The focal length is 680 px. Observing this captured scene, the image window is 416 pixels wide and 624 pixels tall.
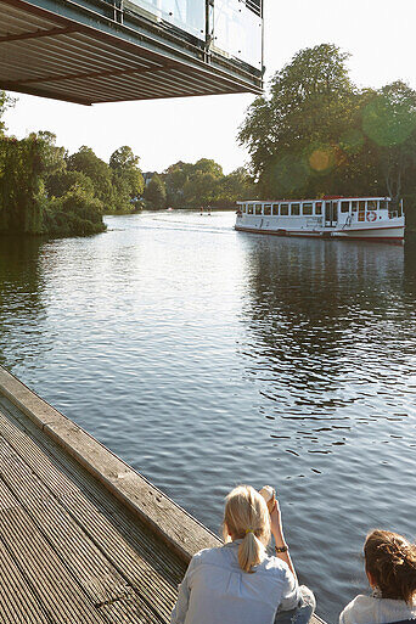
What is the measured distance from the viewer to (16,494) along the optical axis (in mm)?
5570

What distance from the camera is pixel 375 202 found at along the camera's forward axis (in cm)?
5662

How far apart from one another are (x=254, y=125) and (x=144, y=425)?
217 feet

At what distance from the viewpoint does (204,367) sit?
14174mm

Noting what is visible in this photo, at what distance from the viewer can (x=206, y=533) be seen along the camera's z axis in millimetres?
4926

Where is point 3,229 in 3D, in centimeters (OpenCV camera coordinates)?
(-1480, -611, 4911)

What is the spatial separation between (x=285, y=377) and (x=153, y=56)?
7.15m

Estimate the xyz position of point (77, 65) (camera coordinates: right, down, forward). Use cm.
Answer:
(-182, -344, 913)

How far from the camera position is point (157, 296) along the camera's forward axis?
24313 millimetres

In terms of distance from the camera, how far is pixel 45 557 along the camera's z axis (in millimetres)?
4627

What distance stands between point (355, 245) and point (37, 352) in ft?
123

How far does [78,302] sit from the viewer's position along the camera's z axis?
21771 mm

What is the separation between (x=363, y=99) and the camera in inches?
2637

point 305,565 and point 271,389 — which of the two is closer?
point 305,565

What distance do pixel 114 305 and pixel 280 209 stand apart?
4361 cm

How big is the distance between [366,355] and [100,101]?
26.9ft

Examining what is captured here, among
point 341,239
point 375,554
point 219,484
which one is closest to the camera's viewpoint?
point 375,554

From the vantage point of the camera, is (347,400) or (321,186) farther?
(321,186)

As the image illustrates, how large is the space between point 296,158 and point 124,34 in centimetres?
6442

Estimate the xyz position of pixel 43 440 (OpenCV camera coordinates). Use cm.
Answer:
(-157, 119, 680)

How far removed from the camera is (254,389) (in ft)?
42.0

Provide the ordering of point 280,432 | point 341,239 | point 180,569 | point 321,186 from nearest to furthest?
point 180,569
point 280,432
point 341,239
point 321,186

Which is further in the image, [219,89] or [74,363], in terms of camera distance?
[74,363]
